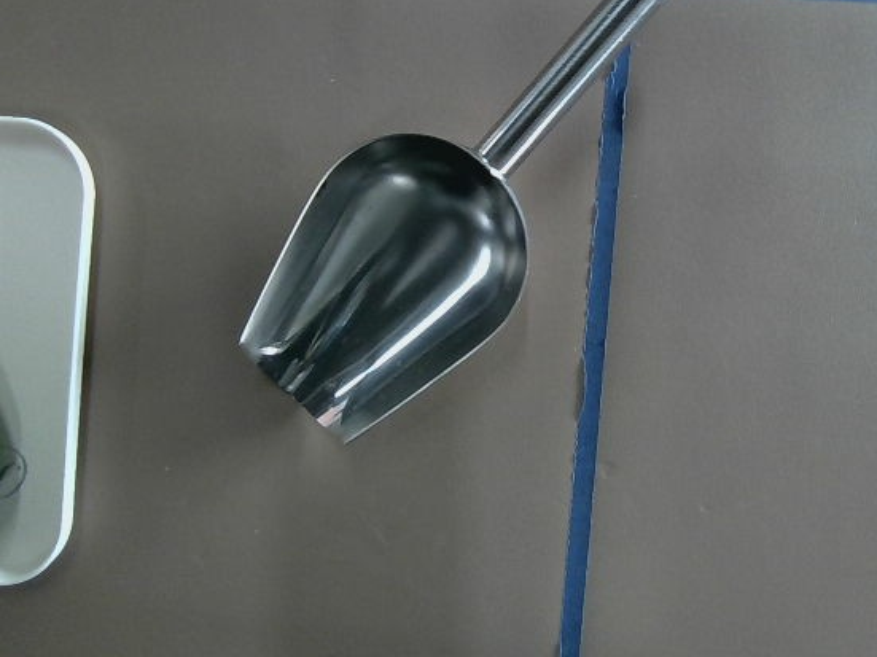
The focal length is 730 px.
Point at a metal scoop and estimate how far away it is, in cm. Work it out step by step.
Location: (401, 268)
Opposite edges: (278, 384), (647, 16)
Size in pixels = sqrt((647 - 278)**2 + (384 - 16)**2) = 521 px
Physical size ~ 23.4 cm
Depth = focal length * physical size / size in pixels = 730 * 23.4 / 521 = 32.8 cm
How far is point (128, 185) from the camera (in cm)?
36.5
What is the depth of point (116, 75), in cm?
36.4
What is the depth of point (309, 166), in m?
0.36
